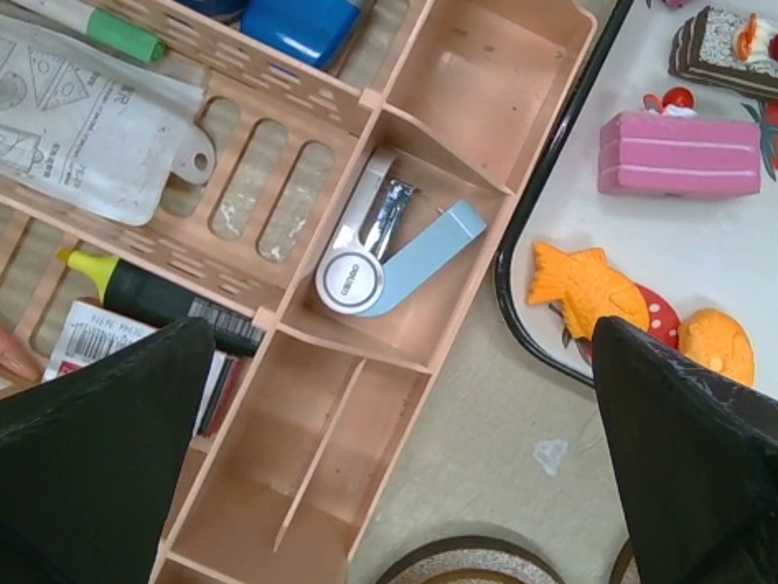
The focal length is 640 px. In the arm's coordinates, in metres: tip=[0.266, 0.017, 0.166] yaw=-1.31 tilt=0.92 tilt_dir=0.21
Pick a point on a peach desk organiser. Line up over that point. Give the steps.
Peach desk organiser: pixel (279, 494)
Where the gripper would land: (393, 310)
Gap right in the image: about -0.048 m
Gap up in the image: about -0.080 m
Image right, in the arm's axes = (cos(yaw), sin(yaw)) = (cos(-1.31), sin(-1.31)) = (0.258, -0.966)
Image up, in the arm's axes = (-sin(yaw), cos(yaw)) = (0.966, 0.258)
Move = gap right * image right + gap up * image up = -0.048 * (0.258, -0.966) + (-0.080) * (0.966, 0.258) = (-0.090, 0.026) m
New position = tip + move = (0.266, 0.017) + (-0.090, 0.026) = (0.176, 0.043) m
Length of the move = sqrt((-0.090)^2 + 0.026^2) = 0.094 m
Lined up before moving (within 0.02 m)? 0.094 >= 0.02, so no
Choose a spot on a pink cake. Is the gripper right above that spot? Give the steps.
Pink cake: pixel (651, 152)
Where the gripper would land: (393, 310)
Gap right in the image: about 0.113 m
Gap up in the image: about 0.067 m
Image right, in the arm's axes = (cos(yaw), sin(yaw)) = (cos(-1.31), sin(-1.31)) = (0.258, -0.966)
Image up, in the arm's axes = (-sin(yaw), cos(yaw)) = (0.966, 0.258)
Move = gap right * image right + gap up * image up = 0.113 * (0.258, -0.966) + 0.067 * (0.966, 0.258) = (0.094, -0.092) m
New position = tip + move = (0.266, 0.017) + (0.094, -0.092) = (0.360, -0.075) m
Length of the move = sqrt(0.094^2 + (-0.092)^2) = 0.132 m
Lined up (within 0.02 m)? 0.132 >= 0.02, so no
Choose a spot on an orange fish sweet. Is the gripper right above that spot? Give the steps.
Orange fish sweet: pixel (579, 279)
Where the gripper would land: (393, 310)
Gap right in the image: about 0.083 m
Gap up in the image: about 0.012 m
Image right, in the arm's axes = (cos(yaw), sin(yaw)) = (cos(-1.31), sin(-1.31)) = (0.258, -0.966)
Image up, in the arm's axes = (-sin(yaw), cos(yaw)) = (0.966, 0.258)
Move = gap right * image right + gap up * image up = 0.083 * (0.258, -0.966) + 0.012 * (0.966, 0.258) = (0.033, -0.077) m
New position = tip + move = (0.266, 0.017) + (0.033, -0.077) = (0.299, -0.060) m
Length of the move = sqrt(0.033^2 + (-0.077)^2) = 0.084 m
Lined up (within 0.02 m)? 0.084 >= 0.02, so no
